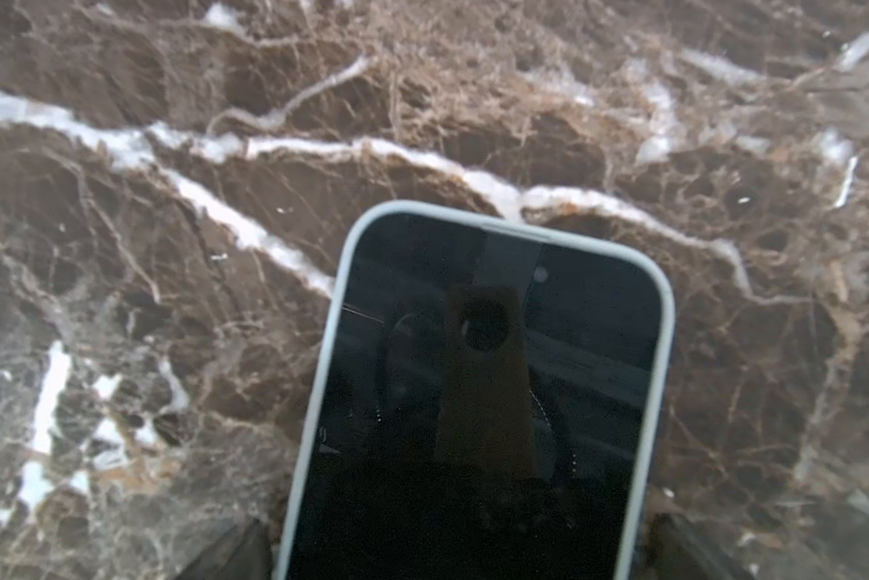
**Question:** In the end effector's frame, what displacement reaches the pale grey phone case at pixel <665, 320> (cm)? Use signs: + is right and up and forward.
**Answer:** (4.3, 4.5, 1.5)

